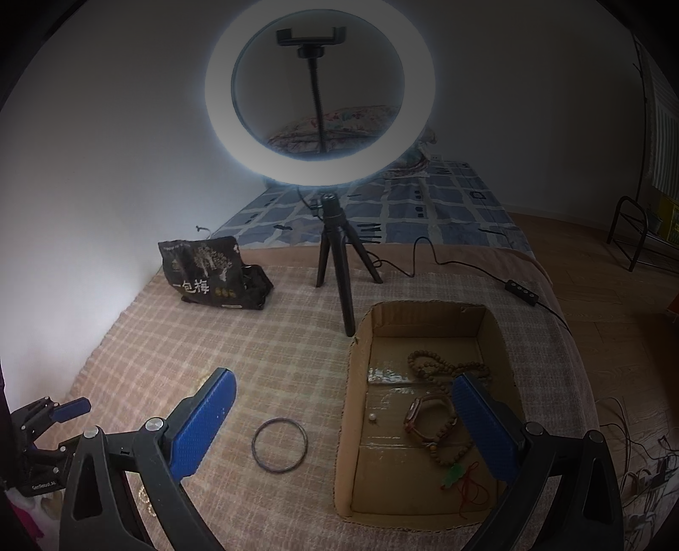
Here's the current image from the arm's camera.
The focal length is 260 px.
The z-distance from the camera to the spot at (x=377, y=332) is 367 millimeters.
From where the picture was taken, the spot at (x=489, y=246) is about 550 millimeters away.
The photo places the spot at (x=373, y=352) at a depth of 348 millimeters.
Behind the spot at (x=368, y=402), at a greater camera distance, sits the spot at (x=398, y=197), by 561 millimeters.
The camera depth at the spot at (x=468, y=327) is 332 millimeters.
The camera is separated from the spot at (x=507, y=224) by 631 millimeters.
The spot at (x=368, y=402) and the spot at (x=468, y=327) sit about 171 millimeters from each other.
